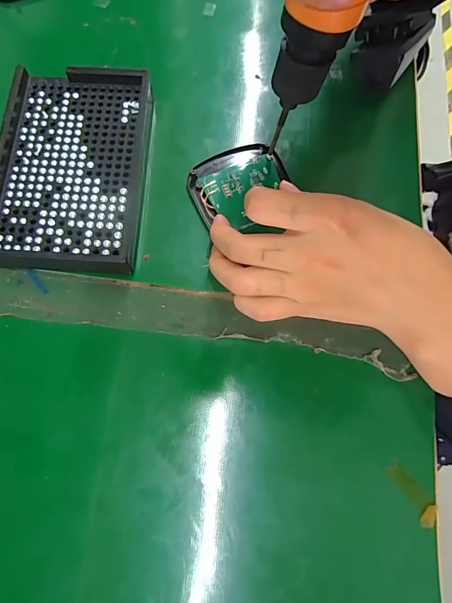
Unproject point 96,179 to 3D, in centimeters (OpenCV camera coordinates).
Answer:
(-8.3, -7.9, 22.3)

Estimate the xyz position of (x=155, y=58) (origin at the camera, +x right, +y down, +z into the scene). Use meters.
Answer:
(-0.054, -0.185, 0.263)

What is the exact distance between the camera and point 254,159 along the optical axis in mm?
245

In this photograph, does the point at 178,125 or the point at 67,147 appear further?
the point at 178,125

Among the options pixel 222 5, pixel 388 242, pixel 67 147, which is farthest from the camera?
pixel 222 5

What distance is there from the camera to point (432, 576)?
190 mm

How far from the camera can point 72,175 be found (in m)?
0.223

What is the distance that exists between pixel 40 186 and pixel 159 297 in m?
0.104

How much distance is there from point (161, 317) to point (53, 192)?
0.105 meters

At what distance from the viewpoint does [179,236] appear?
0.234 m

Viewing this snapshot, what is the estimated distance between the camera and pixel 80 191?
0.725ft

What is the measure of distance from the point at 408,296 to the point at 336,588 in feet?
0.496

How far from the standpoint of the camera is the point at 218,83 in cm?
26.2

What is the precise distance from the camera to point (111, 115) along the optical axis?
0.771 ft

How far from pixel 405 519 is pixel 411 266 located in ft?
0.448

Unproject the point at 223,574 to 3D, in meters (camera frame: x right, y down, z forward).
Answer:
(-0.002, 0.146, 0.204)

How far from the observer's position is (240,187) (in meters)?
0.237

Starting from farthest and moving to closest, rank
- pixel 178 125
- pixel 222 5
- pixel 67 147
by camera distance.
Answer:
pixel 222 5, pixel 178 125, pixel 67 147

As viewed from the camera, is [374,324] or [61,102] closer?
[374,324]

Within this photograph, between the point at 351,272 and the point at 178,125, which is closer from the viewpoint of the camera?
the point at 351,272

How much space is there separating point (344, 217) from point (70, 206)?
0.161m

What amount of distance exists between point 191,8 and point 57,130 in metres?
0.155

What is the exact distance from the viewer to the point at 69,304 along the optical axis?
220 millimetres
